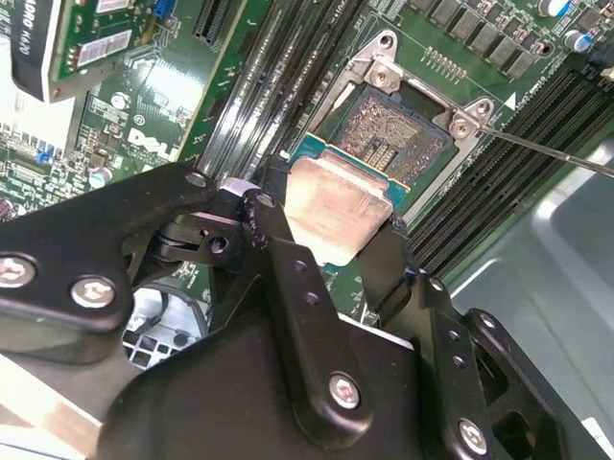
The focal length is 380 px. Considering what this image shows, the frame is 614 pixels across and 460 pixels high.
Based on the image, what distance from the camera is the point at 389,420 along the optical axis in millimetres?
69

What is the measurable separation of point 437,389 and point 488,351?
3.8 cm

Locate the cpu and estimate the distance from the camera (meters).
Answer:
(331, 203), 0.143 meters

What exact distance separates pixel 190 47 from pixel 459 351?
15.8cm

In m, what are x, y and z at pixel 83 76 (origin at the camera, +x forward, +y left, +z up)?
(0.127, 0.074, 0.051)

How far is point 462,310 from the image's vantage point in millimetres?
224

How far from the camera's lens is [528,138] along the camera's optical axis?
0.602 feet

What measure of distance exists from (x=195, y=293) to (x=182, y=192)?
168 millimetres

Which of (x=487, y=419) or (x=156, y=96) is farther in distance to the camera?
(x=156, y=96)

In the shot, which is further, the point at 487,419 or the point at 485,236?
the point at 485,236

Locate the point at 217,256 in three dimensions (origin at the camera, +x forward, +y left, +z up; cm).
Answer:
(10.6, 2.4, -0.8)

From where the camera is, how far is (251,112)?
0.586ft

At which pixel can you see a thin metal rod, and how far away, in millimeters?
[531, 145], 147 millimeters

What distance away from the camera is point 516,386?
3.71 inches

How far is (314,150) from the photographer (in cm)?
13.6

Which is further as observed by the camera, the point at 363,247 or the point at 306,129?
the point at 306,129

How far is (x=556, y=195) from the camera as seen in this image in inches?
7.87

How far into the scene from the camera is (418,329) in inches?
3.89
